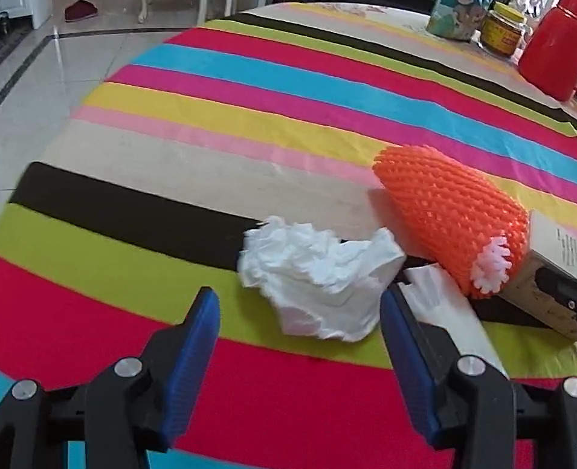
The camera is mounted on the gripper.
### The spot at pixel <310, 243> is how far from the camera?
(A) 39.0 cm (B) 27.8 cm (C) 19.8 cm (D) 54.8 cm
(C) 19.8 cm

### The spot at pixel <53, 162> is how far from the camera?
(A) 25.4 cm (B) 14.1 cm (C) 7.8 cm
(A) 25.4 cm

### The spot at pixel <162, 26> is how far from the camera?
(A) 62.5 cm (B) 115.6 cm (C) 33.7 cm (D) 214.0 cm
(D) 214.0 cm

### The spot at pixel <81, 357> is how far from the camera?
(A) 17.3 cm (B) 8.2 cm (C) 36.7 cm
(A) 17.3 cm

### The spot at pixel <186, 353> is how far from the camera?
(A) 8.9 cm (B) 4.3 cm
(A) 8.9 cm

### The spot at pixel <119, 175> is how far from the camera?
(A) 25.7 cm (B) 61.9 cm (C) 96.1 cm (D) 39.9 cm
(A) 25.7 cm

